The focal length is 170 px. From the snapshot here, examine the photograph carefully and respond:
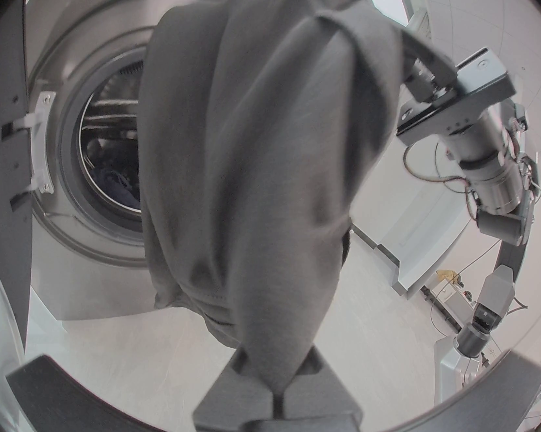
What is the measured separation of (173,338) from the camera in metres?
0.38

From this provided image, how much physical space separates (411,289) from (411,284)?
0.13 m

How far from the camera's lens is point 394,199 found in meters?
1.96

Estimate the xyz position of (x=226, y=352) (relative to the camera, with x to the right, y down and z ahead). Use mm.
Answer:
(-136, 415, 416)

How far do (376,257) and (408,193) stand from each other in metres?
0.95

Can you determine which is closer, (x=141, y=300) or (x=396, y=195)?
(x=141, y=300)

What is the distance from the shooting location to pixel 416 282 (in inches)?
51.73

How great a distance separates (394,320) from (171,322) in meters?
1.41

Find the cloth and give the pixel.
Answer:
(254, 167)

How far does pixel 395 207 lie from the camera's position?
195.6cm

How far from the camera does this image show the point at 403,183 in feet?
6.14

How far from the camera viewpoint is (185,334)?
1.330 feet

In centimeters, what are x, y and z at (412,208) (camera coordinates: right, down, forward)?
(192.5, -11.7, 187.4)

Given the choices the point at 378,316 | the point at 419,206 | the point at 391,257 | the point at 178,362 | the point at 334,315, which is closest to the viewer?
the point at 178,362

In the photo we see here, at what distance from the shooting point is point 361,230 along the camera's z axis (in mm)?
2281

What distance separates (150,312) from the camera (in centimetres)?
40.0

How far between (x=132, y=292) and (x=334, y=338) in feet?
2.58

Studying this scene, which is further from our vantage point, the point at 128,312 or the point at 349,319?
the point at 349,319
